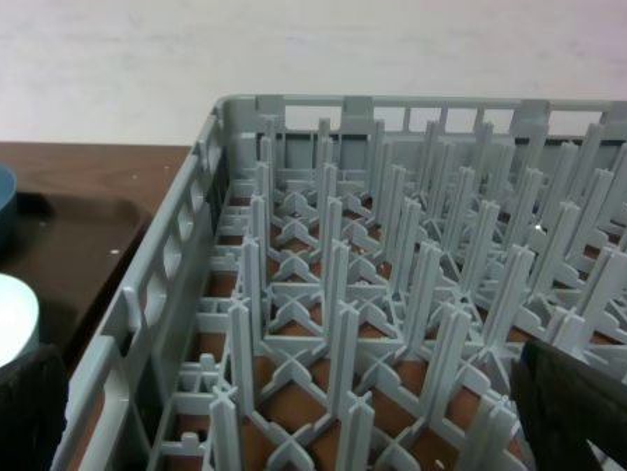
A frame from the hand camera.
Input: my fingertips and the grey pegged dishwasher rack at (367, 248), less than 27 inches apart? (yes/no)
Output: yes
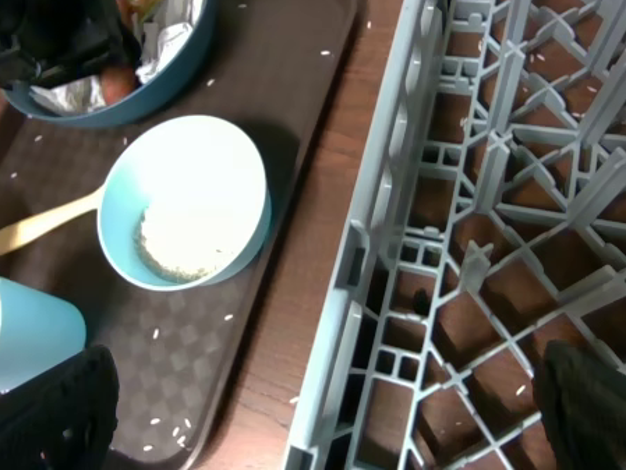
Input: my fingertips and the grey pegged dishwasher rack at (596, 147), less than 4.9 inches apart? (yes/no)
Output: no
